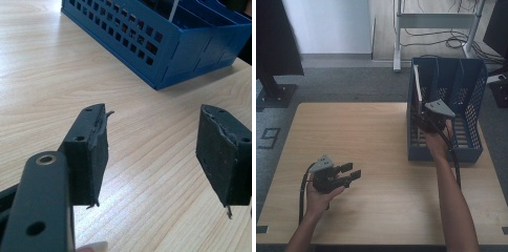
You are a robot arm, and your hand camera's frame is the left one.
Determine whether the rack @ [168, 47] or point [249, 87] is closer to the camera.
the rack @ [168, 47]
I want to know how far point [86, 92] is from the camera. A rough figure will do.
278mm
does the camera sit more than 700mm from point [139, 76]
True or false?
false
